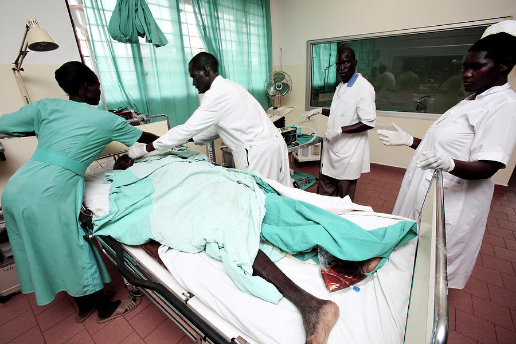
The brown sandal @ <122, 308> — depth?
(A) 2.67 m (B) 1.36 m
B

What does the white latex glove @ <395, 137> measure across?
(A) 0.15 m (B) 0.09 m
B

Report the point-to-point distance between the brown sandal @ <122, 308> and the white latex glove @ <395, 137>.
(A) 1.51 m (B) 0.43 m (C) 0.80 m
A

